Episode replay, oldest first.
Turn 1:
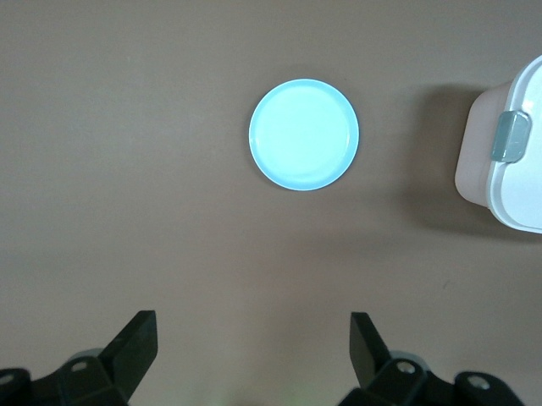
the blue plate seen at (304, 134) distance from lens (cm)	56.8
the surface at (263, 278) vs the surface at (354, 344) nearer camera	surface at (354, 344)
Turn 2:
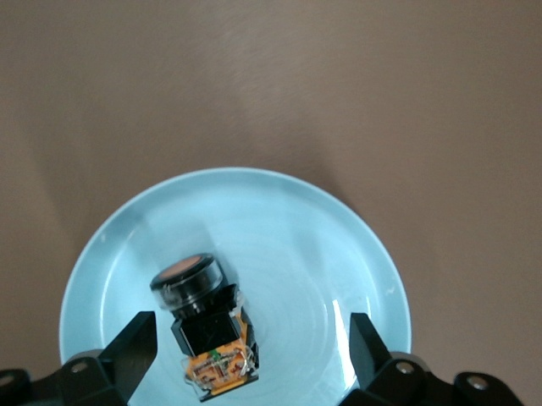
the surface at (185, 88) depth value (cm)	17.9
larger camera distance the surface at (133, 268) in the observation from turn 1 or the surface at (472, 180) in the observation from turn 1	surface at (133, 268) in the observation from turn 1
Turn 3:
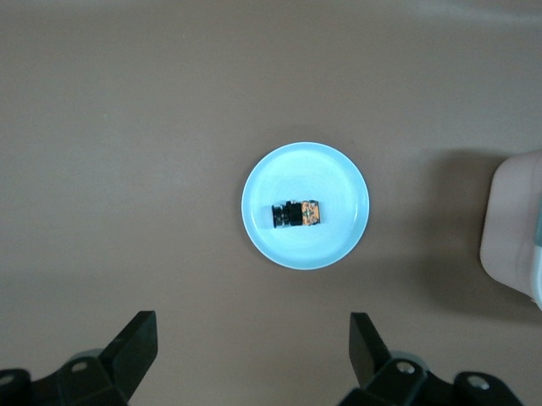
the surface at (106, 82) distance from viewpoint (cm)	48.0
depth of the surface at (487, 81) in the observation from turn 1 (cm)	56.0
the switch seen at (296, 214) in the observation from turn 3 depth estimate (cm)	46.7
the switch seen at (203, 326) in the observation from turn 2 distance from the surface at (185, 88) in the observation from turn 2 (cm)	12.6
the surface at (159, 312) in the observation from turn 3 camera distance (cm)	49.7
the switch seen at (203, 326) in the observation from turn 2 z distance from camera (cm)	16.2
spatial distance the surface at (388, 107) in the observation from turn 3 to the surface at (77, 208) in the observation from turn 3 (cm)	49.1
